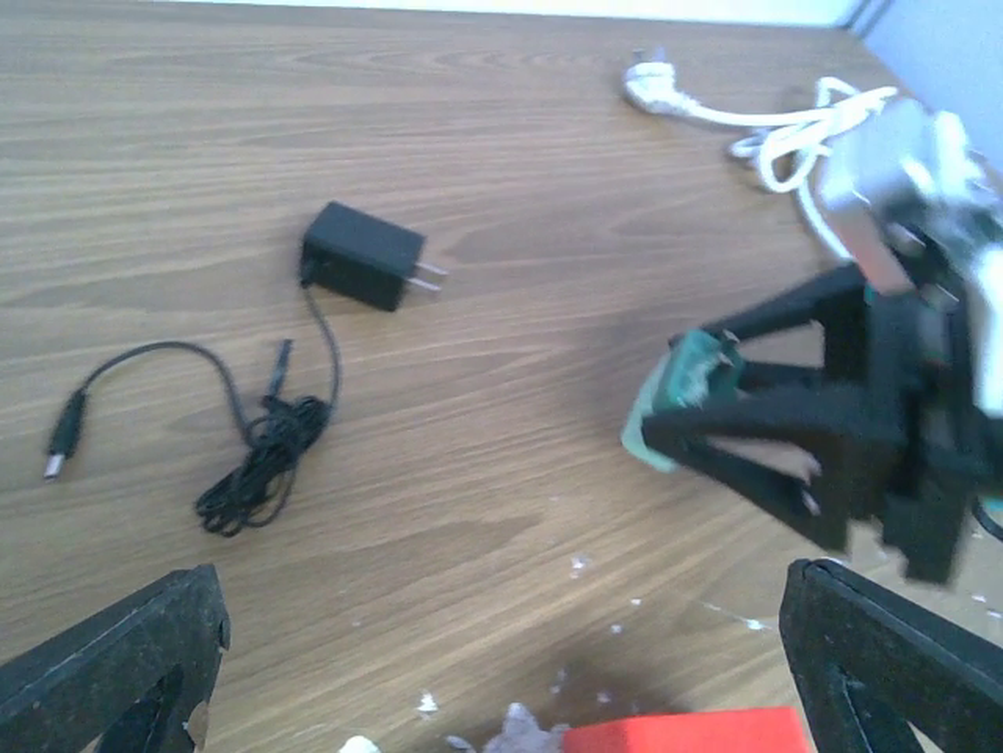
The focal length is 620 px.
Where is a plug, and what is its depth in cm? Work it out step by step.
Position in the image: (364, 258)
Edges: (361, 301), (385, 222)
Size in pixels = √((385 - 361)² + (301 - 222)²) = 83 px
Physical size ≈ 3.9 cm
Distance = focal length · physical size / size in pixels = 620 · 3.9 / 83 = 29.1 cm
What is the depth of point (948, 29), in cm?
62.2
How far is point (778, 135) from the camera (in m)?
0.431
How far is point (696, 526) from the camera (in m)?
0.280
